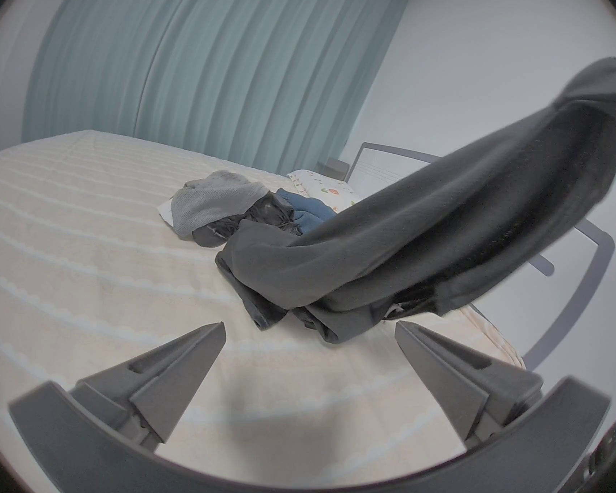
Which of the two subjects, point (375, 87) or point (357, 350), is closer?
point (357, 350)

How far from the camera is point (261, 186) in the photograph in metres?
0.395

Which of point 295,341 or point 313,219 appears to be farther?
point 313,219

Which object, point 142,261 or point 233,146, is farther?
point 233,146

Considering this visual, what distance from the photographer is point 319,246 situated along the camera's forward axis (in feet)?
0.480

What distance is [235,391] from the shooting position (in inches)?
6.06

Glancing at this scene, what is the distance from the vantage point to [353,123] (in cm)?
143.6

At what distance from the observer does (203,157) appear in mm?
919

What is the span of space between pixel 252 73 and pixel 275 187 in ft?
3.294

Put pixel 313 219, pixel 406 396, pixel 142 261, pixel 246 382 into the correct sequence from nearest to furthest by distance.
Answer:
pixel 246 382, pixel 406 396, pixel 142 261, pixel 313 219

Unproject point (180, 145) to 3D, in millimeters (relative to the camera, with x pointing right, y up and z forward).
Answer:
(-976, 751, 1130)

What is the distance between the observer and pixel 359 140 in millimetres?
1324

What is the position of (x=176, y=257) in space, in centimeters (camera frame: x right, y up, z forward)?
(-21.4, -2.1, 26.6)

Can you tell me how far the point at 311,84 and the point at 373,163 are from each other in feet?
2.747

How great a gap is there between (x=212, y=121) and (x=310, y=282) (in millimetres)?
1528

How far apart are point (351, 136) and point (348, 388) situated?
1.722 meters

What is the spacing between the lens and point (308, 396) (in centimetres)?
17.5

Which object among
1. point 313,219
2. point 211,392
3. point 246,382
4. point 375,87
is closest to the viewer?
point 211,392

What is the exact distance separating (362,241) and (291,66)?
5.344ft

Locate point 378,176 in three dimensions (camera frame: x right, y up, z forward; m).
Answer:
(0.428, 0.419, 1.041)

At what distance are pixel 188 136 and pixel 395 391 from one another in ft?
5.586

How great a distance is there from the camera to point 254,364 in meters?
0.187

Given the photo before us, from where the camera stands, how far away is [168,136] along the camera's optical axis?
105.9 cm
